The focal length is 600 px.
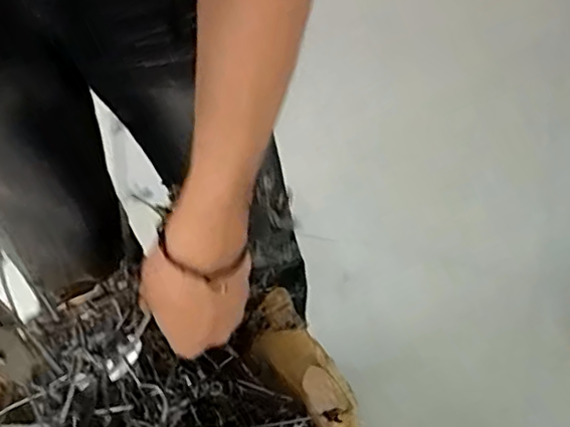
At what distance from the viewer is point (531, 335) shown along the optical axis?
1.200 metres

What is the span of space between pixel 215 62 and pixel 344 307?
1040 mm

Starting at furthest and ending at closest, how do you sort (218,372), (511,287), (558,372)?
(511,287), (558,372), (218,372)

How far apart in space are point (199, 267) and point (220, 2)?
16.4 cm

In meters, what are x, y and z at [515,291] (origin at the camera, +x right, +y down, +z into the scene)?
(0.495, 0.169, 1.256)

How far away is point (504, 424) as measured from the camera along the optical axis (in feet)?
3.725

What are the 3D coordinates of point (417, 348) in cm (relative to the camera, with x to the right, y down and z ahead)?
(29.2, 29.6, 128.8)

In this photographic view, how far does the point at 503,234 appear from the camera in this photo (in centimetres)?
135.6

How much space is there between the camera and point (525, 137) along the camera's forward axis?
142.2 centimetres

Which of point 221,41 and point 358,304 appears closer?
point 221,41

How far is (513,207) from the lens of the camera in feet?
4.543

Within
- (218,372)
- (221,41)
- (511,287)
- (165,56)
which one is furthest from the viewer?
(511,287)

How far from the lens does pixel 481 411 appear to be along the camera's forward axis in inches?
46.00

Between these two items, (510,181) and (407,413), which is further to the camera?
(510,181)

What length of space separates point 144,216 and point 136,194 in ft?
0.123

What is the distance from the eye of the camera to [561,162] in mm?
1326

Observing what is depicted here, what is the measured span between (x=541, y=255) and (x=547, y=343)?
0.195m

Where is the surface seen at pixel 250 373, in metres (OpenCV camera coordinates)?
(-0.038, 0.182, 0.675)

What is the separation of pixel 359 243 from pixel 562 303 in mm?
491

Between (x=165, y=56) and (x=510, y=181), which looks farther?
(x=510, y=181)

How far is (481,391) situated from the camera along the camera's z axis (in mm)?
1189

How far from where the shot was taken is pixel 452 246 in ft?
4.723

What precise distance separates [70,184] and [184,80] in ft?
0.596
